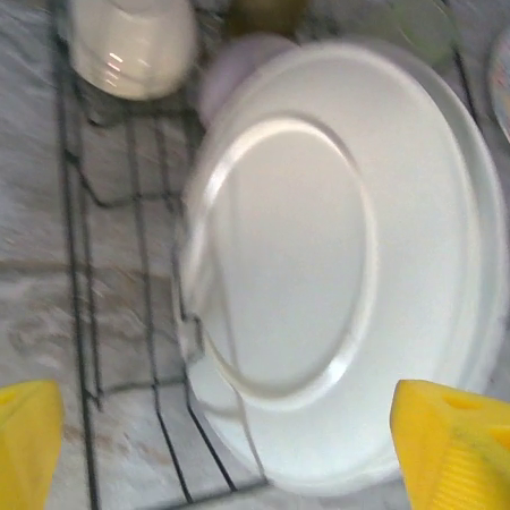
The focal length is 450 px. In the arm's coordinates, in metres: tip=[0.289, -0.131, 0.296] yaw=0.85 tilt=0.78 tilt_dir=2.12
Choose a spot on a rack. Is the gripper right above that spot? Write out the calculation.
Rack: pixel (91, 112)
Going straight down, the gripper lands at: (128, 379)
Error right in the image ~ -0.047 m
Error up in the image ~ 0.228 m
Image right, in the arm's axes = (cos(yaw), sin(yaw)) = (cos(0.85), sin(0.85)) = (0.660, 0.751)
Image up, in the arm's axes = (-sin(yaw), cos(yaw)) = (-0.751, 0.660)
Move = error right * image right + error up * image up = -0.047 * (0.660, 0.751) + 0.228 * (-0.751, 0.660) = (-0.202, 0.115) m
Target = tip + move = (0.289, -0.131) + (-0.202, 0.115) = (0.087, -0.016) m
Distance to move = sqrt((-0.202)**2 + 0.115**2) = 0.232 m
Lined up (within 0.02 m)? 0.232 >= 0.02, so no
